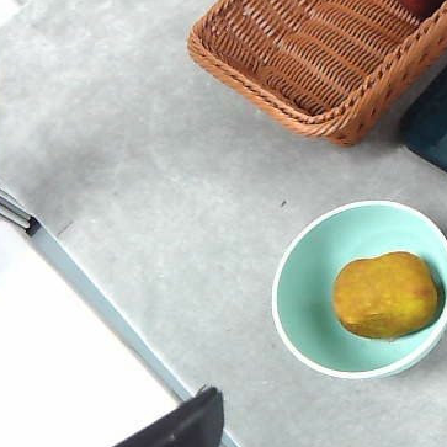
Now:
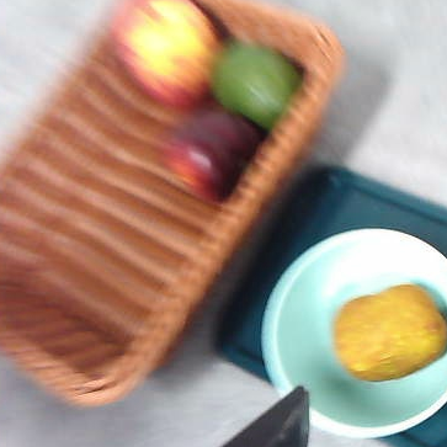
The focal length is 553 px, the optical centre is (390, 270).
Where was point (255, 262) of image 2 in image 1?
[442, 75]
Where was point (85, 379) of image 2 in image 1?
[306, 114]
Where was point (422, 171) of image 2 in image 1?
out of view
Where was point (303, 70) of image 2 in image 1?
out of view
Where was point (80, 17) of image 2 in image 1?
out of view
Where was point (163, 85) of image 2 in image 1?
out of view
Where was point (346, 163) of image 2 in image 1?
out of view
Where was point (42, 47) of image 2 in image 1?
out of view
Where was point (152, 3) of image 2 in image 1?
out of view
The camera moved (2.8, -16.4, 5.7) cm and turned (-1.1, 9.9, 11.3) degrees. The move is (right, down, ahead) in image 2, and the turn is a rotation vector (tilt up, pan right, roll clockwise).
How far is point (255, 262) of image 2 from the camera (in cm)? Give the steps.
In image 1: (442, 75)
Lens distortion: small
With the camera's turn undone = (442, 75) rotated by (1.1, -9.9, -11.3) degrees = (306, 65)
Shift in y = 65 - 262 = -197 px
Pixels from centre = 65 - 270 = -205 px
Depth = (focal length * move down - pixels from centre * move ahead) / shift = (553 * (-16.4) - (-205) * 5.7) / (-197) = (-9069.2 - (-1168.5)) / (-197) = -7900.7 / (-197) = 40.1 cm
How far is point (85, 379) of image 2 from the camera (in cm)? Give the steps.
In image 1: (306, 114)
Lens distortion: small
With the camera's turn undone = (306, 114) rotated by (1.1, -9.9, -11.3) degrees = (172, 125)
Shift in y = 125 - 379 = -254 px
Pixels from centre = 125 - 270 = -145 px
Depth = (focal length * move down - pixels from centre * move ahead) / shift = (553 * (-16.4) - (-145) * 5.7) / (-254) = (-9069.2 - (-826.5)) / (-254) = -8242.7 / (-254) = 32.5 cm
